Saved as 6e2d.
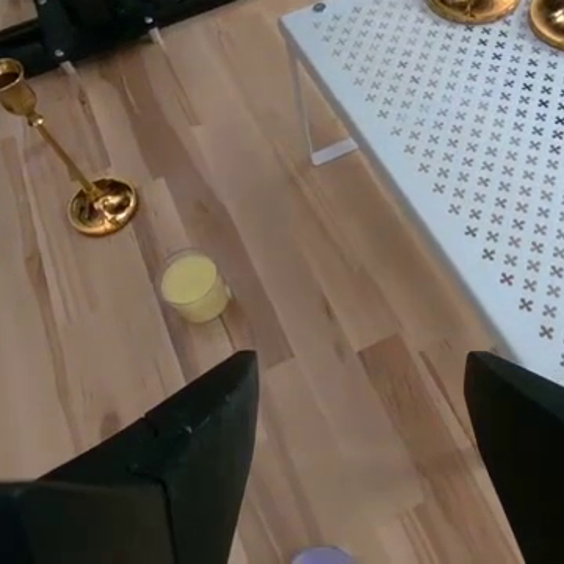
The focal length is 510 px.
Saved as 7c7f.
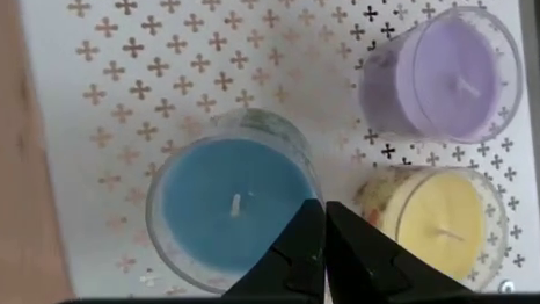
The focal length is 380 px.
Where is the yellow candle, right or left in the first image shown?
Left.
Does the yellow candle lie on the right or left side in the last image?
Right.
